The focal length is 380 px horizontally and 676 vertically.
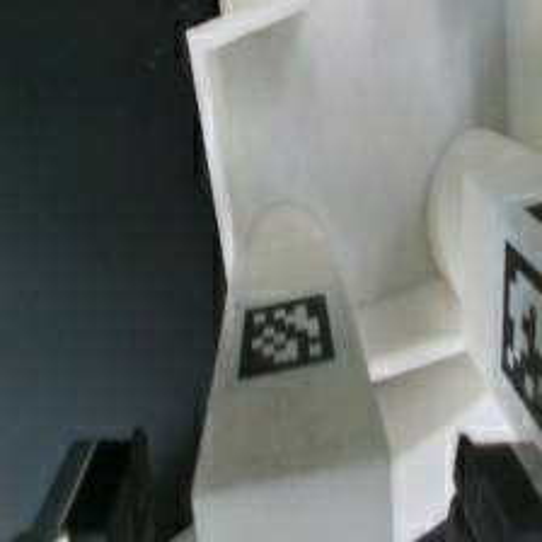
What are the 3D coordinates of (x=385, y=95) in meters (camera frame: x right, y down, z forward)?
(0.039, -0.034, 0.136)

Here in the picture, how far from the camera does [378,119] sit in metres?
0.14

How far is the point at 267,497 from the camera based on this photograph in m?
0.06

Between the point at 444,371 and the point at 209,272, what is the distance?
0.291 feet

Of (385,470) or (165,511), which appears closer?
(385,470)

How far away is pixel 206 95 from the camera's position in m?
0.11

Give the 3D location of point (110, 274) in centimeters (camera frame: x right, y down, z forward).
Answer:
(-6.4, 0.2, 14.9)

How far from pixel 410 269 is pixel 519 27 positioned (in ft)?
0.19

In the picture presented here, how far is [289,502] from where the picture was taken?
63mm

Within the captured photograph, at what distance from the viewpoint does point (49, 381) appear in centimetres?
15.8

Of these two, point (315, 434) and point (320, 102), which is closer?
point (315, 434)

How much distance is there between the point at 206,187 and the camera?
14.3 cm

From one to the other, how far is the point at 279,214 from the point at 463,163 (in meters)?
0.06

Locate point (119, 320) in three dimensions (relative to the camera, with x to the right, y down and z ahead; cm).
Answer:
(-6.2, 1.2, 15.3)

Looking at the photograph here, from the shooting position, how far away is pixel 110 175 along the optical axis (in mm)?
142

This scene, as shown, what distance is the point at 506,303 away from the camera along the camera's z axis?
0.333 ft

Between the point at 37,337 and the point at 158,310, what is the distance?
0.05 metres

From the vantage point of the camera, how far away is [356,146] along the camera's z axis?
0.14 meters

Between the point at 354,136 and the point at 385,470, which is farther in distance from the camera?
the point at 354,136

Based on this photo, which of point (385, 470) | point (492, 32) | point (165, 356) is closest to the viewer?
point (385, 470)

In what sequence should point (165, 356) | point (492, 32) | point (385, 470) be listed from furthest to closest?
point (165, 356), point (492, 32), point (385, 470)

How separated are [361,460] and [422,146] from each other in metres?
0.10

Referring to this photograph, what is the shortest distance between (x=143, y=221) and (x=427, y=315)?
0.11 m
